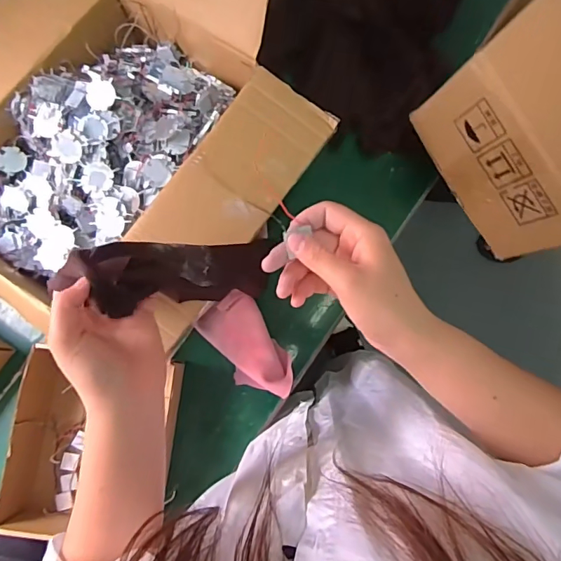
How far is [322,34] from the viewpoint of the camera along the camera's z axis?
0.632m

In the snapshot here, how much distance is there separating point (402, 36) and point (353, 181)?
0.204 meters

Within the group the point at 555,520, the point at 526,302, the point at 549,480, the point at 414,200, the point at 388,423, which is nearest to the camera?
the point at 555,520

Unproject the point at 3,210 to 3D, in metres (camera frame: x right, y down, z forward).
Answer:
(-0.336, -0.085, 0.558)

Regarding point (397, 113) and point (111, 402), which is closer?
point (111, 402)

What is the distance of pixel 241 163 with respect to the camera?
1.657 feet

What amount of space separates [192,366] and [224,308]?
0.089 m

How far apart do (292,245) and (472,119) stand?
0.303 metres

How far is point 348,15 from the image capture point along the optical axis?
621 mm

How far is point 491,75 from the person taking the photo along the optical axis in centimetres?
44.5

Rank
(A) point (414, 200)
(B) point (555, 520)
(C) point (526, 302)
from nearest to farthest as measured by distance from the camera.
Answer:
(B) point (555, 520), (A) point (414, 200), (C) point (526, 302)

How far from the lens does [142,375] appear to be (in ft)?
1.104

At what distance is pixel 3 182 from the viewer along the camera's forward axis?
1.876ft

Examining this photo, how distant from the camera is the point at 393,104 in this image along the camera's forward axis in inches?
25.90

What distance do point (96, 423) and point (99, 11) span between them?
501mm

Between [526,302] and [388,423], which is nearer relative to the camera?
[388,423]

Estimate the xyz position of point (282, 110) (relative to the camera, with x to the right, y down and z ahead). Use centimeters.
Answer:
(0.3, -19.1, 51.7)

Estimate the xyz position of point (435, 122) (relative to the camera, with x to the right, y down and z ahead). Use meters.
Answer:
(0.185, -0.189, 0.550)

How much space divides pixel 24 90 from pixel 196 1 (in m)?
0.226

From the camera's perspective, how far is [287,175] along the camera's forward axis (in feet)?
1.683

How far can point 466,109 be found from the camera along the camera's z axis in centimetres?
49.0

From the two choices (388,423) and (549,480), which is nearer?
(549,480)

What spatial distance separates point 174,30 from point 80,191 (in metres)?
0.237
